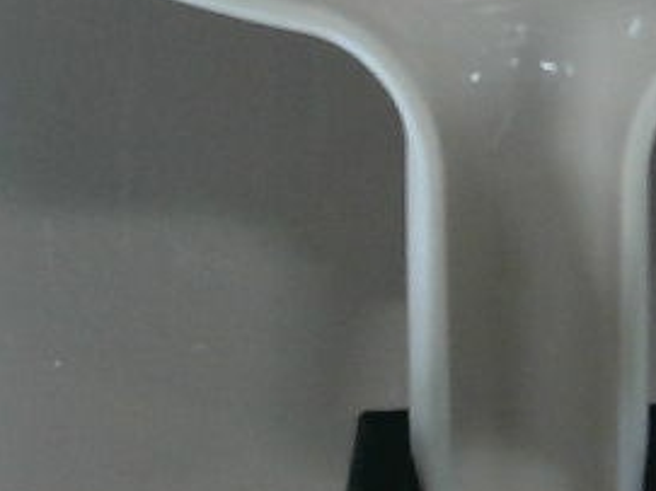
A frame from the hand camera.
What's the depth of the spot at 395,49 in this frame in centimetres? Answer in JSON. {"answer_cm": 14.5}
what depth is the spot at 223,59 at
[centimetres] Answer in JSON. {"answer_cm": 20.9}
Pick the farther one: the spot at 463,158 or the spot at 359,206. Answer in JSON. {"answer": "spot at 359,206"}
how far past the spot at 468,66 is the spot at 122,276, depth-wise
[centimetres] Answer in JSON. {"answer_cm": 7.4}
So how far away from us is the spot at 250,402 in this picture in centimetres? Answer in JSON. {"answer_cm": 23.1}
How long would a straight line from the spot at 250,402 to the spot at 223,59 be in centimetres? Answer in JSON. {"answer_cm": 7.0}
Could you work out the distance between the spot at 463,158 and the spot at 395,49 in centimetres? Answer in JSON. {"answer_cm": 1.7}
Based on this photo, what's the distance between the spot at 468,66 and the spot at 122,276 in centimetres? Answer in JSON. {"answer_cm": 9.9}
